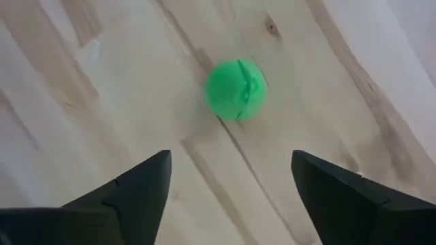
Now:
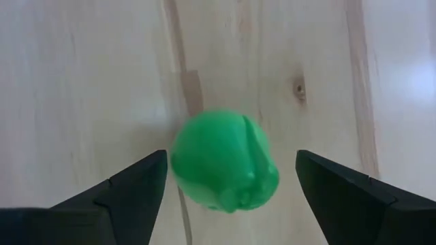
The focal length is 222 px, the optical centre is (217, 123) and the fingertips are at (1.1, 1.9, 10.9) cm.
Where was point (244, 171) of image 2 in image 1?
[242, 82]
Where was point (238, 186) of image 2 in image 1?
[240, 91]
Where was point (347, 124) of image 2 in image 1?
[317, 37]
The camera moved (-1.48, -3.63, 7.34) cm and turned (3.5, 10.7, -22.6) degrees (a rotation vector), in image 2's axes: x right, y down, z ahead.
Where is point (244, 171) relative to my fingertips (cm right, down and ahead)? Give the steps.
In image 1: (242, 82)
Lens distortion: small
Without the rotation = (242, 82) rotated by (-3.5, -10.7, 22.6) degrees = (212, 100)
Shift in y = 100 - 171 = -71 px
Pixels from centre = 100 - 123 = -23 px
Depth = (focal length · move down - pixels from centre · move ahead) / shift = (222 · (-3.63) - (-23) · 7.34) / (-71) = (-805.86 - (-168.82)) / (-71) = -637.04 / (-71) = 9.0 cm
Right of the camera = (x - centre x) · depth / focal length = (244 - 217) · 9.0 / 222 = 1.1 cm
Down from the camera = (y - centre y) · depth / focal length = (171 - 123) · 9.0 / 222 = 1.9 cm
From the fingertips = (right, down, depth) - fingertips = (1.1, 1.9, 9.0) - (1.1, 1.9, 10.9) = (0.0, 0.0, -1.9) cm
Between the fingers? yes
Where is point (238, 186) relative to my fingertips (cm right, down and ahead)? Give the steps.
In image 1: (240, 91)
Lens distortion: small
Without the rotation = (240, 91) rotated by (-3.5, -10.7, 22.6) degrees = (207, 108)
Shift in y = 108 - 186 = -78 px
Pixels from centre = 108 - 123 = -15 px
Depth = (focal length · move down - pixels from centre · move ahead) / shift = (222 · (-3.63) - (-15) · 7.34) / (-78) = (-805.86 - (-110.1)) / (-78) = -695.76 / (-78) = 8.9 cm
Right of the camera = (x - centre x) · depth / focal length = (238 - 217) · 8.9 / 222 = 0.8 cm
Down from the camera = (y - centre y) · depth / focal length = (186 - 123) · 8.9 / 222 = 2.5 cm
From the fingertips = (right, down, depth) - fingertips = (0.8, 2.5, 8.9) - (1.1, 1.9, 10.9) = (-0.3, 0.6, -2.0) cm
Between the fingers? yes
